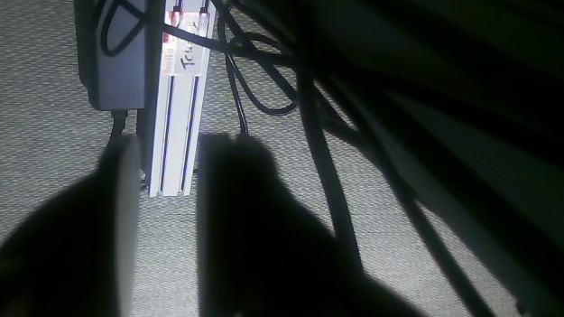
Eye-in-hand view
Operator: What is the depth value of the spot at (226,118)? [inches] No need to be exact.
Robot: Somewhere near 29 inches.
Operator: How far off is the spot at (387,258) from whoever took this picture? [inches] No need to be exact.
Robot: Roughly 41 inches from the viewpoint.
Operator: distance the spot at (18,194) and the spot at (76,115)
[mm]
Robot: Approximately 161 millimetres.
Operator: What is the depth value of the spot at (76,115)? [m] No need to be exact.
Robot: Depth: 0.64 metres.
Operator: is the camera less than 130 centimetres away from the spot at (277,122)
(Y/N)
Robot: Y
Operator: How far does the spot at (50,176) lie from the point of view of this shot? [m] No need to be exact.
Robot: Somewhere near 0.67 metres.
